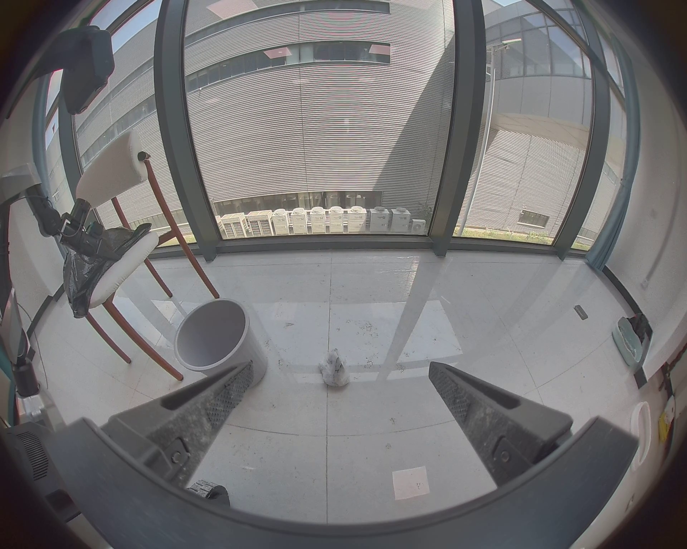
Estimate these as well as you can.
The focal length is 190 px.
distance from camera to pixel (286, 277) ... 92.5 cm
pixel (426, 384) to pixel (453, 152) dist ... 106.0 cm
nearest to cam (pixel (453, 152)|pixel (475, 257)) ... Pixel (453, 152)
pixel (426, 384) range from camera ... 52.3 cm
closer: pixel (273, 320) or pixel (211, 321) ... Pixel (211, 321)
